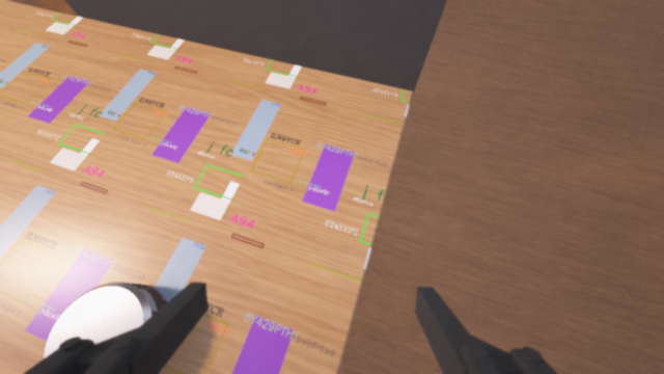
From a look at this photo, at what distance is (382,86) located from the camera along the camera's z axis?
359 mm

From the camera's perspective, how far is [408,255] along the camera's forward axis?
1.011 meters

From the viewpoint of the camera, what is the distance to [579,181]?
1.128 m

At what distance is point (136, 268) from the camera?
0.859 feet

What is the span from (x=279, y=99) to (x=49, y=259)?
314 mm

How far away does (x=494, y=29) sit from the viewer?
1.561 m

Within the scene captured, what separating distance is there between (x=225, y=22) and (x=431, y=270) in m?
1.012

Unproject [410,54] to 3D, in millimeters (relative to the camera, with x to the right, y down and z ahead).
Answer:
(140, -236, 450)

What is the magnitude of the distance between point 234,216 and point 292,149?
10.6 centimetres

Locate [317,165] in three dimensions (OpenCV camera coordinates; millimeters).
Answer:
(-17, -26, 308)

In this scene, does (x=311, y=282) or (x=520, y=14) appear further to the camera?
(x=520, y=14)

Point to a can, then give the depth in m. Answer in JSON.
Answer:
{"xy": [106, 313], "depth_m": 0.213}

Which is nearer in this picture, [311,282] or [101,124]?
[311,282]

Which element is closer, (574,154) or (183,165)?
(183,165)

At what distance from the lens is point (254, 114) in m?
0.343

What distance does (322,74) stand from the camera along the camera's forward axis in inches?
14.61

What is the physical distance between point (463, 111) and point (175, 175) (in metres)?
1.373

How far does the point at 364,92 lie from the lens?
35.5 cm
